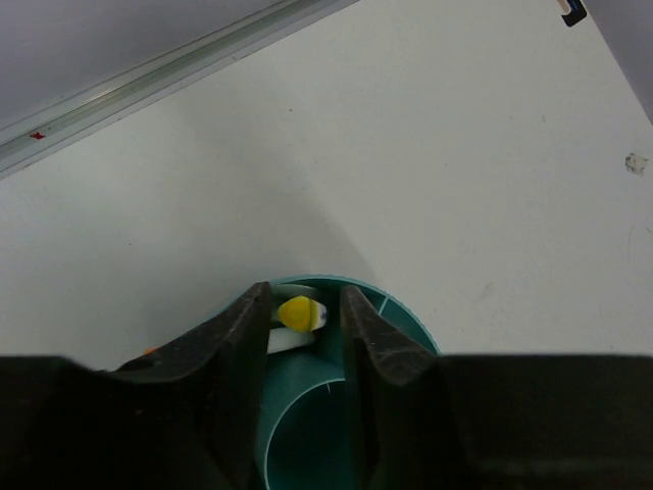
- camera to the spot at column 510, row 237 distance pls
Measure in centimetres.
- 34.8 centimetres
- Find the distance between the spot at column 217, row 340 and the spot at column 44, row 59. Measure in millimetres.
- 246 millimetres
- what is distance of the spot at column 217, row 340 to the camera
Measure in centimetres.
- 9.7 centimetres
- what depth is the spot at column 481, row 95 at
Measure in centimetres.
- 35.3 centimetres
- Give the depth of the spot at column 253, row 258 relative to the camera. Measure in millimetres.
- 278 millimetres
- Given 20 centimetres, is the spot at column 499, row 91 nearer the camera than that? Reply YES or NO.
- NO
